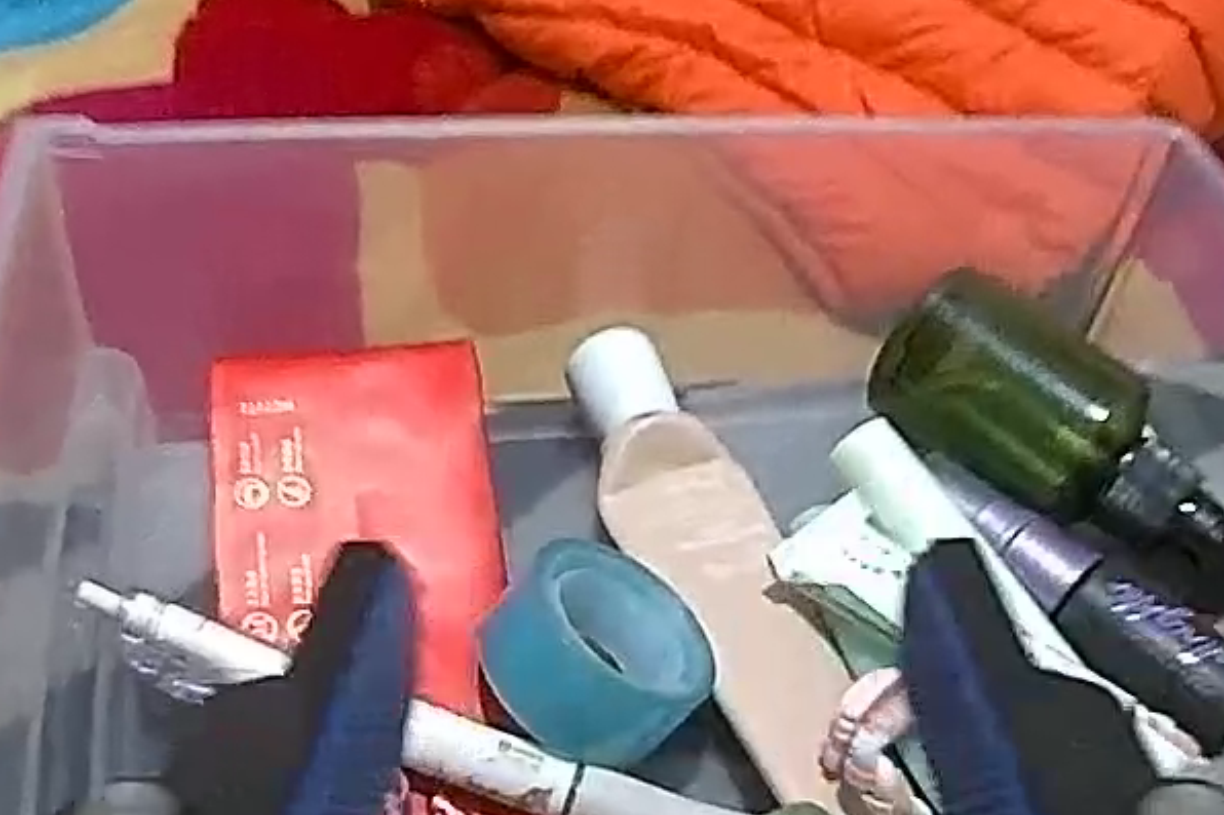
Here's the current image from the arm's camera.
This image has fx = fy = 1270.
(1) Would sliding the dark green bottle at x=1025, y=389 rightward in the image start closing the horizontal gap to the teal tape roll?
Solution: no
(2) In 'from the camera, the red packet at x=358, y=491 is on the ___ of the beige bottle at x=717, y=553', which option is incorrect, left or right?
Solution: right
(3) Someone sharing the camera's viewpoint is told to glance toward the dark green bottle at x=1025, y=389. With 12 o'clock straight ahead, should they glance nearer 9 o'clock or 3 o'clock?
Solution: 3 o'clock
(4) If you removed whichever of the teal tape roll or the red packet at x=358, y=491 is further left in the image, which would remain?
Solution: the teal tape roll
